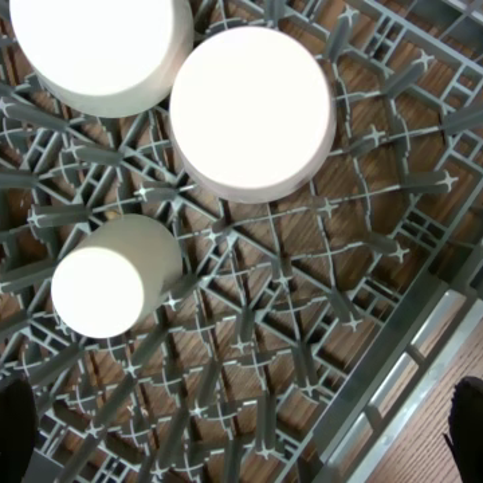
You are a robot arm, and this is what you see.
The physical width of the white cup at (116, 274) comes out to 5.9 cm.
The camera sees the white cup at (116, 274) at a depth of 25.7 cm.
